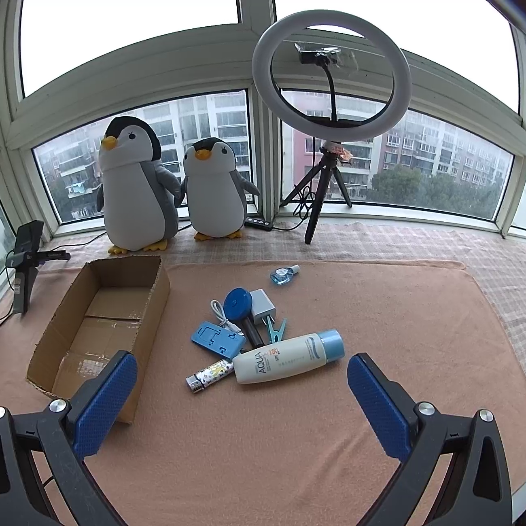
If this photo were rotated 180 degrees, would the cardboard box at pixel (110,309) end up right of centre?
Answer:
yes
Starting from the centre of the picture, which direction leads away from the cardboard box at pixel (110,309), left or right?
Answer:
right
